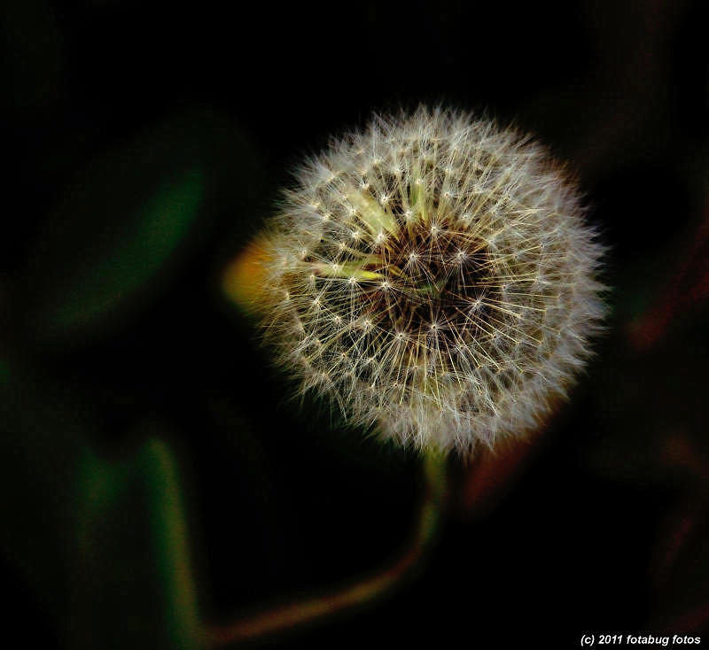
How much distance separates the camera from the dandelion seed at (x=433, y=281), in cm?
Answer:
Approximately 7.8 cm
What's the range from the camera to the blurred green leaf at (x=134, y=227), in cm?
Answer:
Approximately 9.9 cm
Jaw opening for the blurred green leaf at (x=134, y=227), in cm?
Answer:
Approximately 2.0 cm
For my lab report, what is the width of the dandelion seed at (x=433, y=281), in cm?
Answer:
Approximately 3.9 cm
